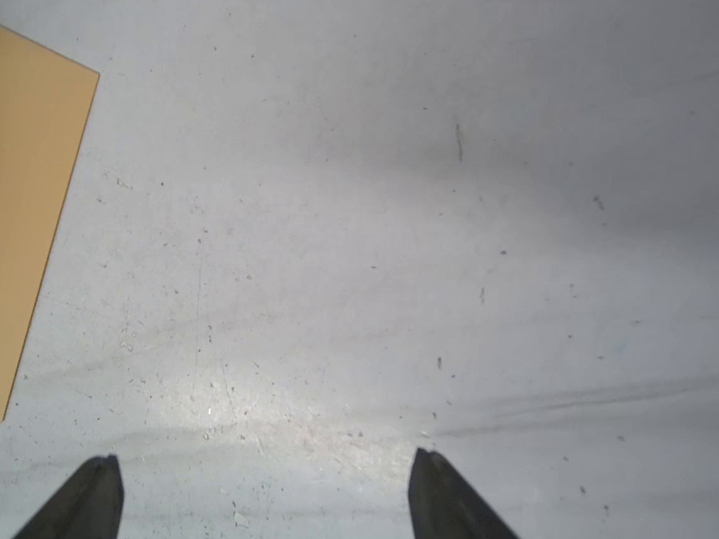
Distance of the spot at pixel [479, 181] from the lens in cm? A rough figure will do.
about 18 centimeters
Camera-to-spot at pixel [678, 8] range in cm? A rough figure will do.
about 17 centimeters
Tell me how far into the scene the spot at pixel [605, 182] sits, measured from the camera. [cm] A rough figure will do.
about 18 centimeters
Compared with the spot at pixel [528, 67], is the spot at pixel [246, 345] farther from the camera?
yes
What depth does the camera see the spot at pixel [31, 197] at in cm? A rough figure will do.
about 21 centimeters
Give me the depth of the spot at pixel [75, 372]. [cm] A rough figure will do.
about 22 centimeters
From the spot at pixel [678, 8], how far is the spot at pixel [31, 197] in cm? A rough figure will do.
about 30 centimeters
